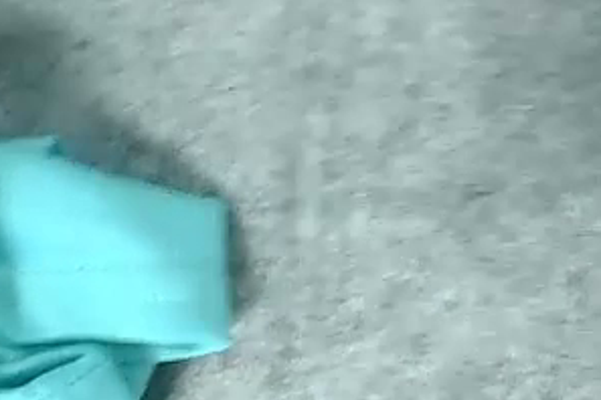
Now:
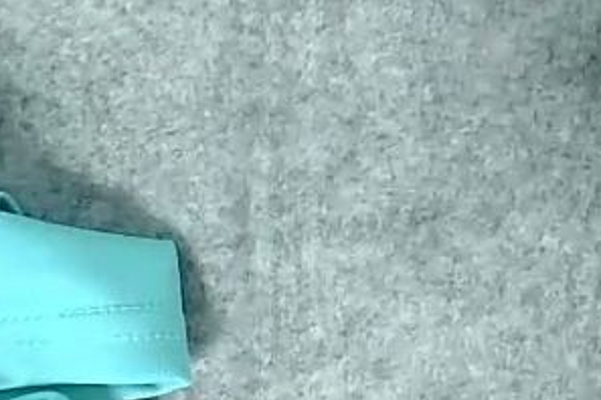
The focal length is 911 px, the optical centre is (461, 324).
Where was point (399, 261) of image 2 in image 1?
[447, 236]
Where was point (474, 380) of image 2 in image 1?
[512, 361]
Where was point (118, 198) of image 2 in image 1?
[167, 152]
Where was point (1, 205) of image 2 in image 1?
[51, 150]
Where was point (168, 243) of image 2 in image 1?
[216, 202]
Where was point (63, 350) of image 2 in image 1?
[106, 304]
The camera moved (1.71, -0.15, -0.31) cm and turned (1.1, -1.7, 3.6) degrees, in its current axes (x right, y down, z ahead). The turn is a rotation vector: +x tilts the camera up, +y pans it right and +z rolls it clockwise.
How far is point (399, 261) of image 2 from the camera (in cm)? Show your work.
Same point in image 1: (447, 236)
Lens distortion: small
With the camera's turn undone = (447, 236) rotated by (-1.1, 1.7, -3.6) degrees = (469, 254)
Shift in x = 469 - 399 = 70 px
Pixels from centre = 469 - 461 = 8 px
Depth = (focal length * move right - pixels from centre * move ahead) / shift = (911 * 1.71 - 8 * (-0.31)) / 70 = (1557.81 - (-2.48)) / 70 = 1560.29 / 70 = 22.3 cm
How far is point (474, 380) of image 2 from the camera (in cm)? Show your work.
Same point in image 1: (512, 361)
Lens distortion: small
With the camera's turn undone = (512, 361) rotated by (-1.1, 1.7, -3.6) degrees = (542, 374)
Shift in x = 542 - 474 = 68 px
Pixels from centre = 542 - 461 = 81 px
Depth = (focal length * move right - pixels from centre * move ahead) / shift = (911 * 1.71 - 81 * (-0.31)) / 68 = (1557.81 - (-25.11)) / 68 = 1582.92 / 68 = 23.3 cm
